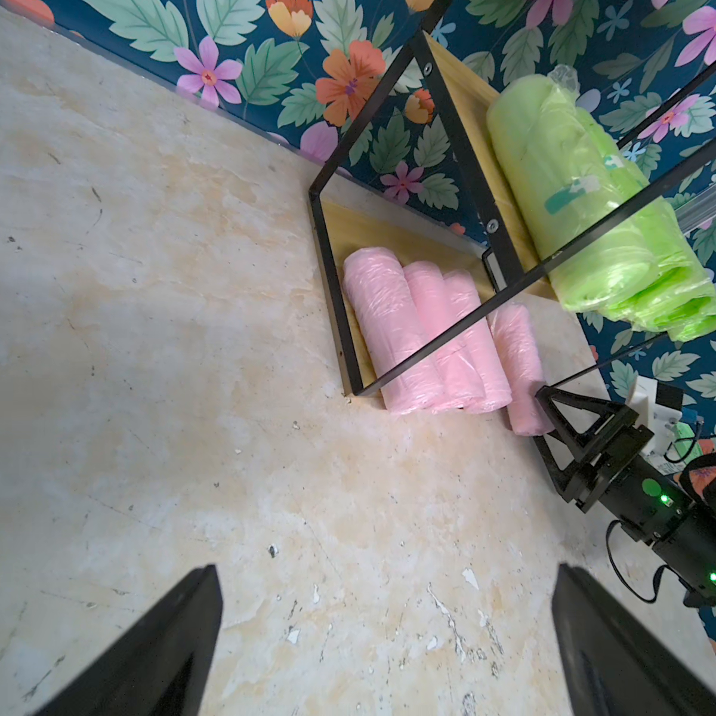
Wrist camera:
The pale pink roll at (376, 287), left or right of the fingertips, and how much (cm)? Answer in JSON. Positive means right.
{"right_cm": -1.6}
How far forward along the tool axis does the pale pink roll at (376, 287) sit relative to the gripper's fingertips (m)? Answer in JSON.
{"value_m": 0.266}
